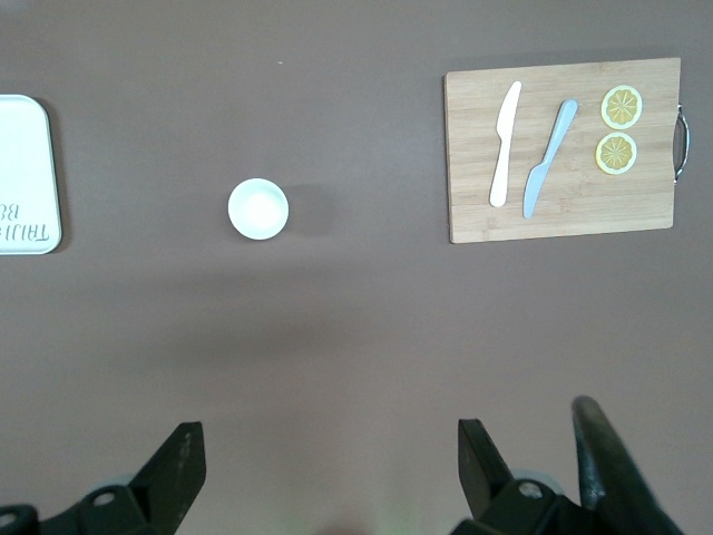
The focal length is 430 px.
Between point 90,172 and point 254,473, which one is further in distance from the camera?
point 254,473

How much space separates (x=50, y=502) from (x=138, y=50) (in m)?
0.711

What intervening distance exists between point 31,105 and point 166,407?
475 mm

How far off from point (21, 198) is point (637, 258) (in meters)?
0.916

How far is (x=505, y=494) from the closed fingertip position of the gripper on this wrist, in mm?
76

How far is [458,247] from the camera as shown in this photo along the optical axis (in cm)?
64.3

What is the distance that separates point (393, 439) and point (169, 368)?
367mm

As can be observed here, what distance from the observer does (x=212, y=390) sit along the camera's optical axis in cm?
66.7

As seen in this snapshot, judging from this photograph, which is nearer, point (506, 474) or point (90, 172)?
point (506, 474)

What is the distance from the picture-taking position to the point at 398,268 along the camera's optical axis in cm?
64.5

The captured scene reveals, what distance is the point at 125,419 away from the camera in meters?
0.671

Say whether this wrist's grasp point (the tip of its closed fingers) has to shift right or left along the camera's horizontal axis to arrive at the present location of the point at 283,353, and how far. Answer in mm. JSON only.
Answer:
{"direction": "left", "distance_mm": 105}

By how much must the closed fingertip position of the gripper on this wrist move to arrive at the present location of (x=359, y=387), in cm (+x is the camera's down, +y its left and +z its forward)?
(12.4, -1.1, 50.7)

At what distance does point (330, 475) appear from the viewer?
2.269 ft

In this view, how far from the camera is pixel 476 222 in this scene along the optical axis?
24.64 inches

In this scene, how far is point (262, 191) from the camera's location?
0.554 metres

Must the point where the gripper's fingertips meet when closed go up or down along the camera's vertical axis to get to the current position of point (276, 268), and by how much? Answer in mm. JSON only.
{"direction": "up", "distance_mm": 62}

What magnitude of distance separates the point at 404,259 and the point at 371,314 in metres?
0.098

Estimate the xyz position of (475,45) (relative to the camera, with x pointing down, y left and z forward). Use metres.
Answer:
(-0.315, -0.163, 0.601)

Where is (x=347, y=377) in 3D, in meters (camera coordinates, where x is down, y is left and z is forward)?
(0.167, 0.019, 0.668)

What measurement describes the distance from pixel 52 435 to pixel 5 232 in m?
0.321

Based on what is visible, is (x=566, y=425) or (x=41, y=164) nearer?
(x=41, y=164)

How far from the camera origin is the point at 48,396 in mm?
663

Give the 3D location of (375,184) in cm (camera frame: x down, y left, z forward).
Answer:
(-12.3, -2.5, 62.7)

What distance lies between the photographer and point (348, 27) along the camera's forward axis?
1.949 ft
